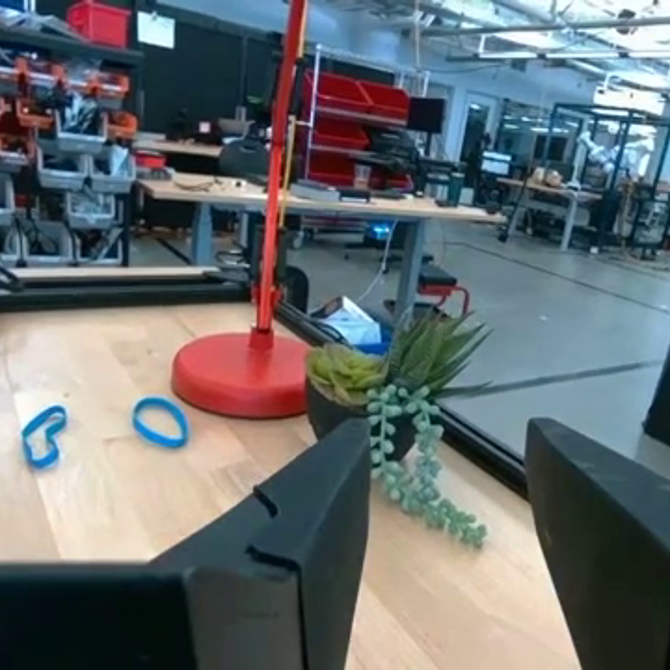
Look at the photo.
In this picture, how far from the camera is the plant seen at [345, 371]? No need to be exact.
It's about 44 cm away.

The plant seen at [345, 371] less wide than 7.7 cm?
yep

